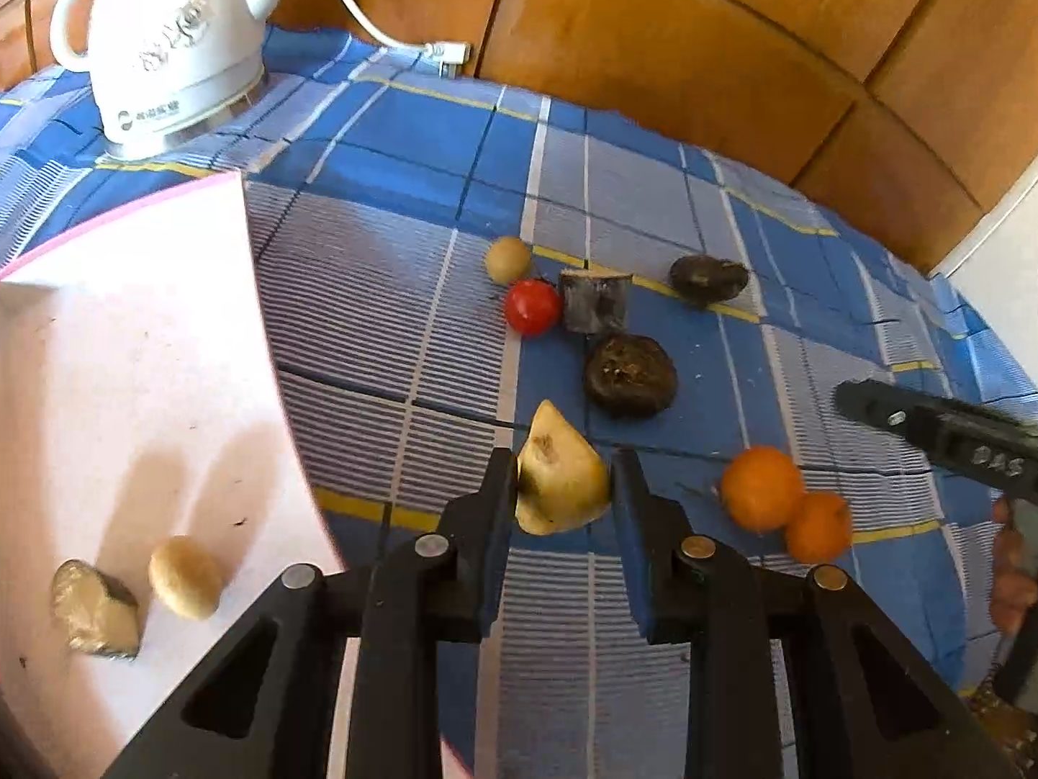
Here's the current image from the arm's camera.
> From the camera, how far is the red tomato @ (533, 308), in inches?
7.9 inches
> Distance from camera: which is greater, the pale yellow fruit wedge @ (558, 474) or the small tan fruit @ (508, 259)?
the small tan fruit
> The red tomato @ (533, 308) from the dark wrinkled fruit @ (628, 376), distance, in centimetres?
5.2 centimetres
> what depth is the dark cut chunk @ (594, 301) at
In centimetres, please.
20.0 centimetres
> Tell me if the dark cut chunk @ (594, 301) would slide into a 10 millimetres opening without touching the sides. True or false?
false
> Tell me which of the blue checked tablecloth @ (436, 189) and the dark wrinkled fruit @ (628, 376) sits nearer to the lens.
the dark wrinkled fruit
